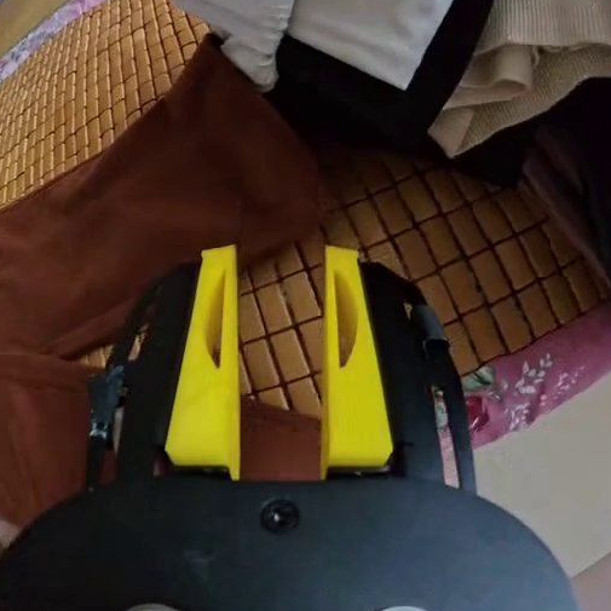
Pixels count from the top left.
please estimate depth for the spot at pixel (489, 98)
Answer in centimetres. About 17.4 cm.
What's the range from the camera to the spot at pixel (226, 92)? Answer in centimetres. About 20.9 cm.
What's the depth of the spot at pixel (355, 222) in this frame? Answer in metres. About 0.268 m.
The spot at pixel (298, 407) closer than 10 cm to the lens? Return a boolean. False
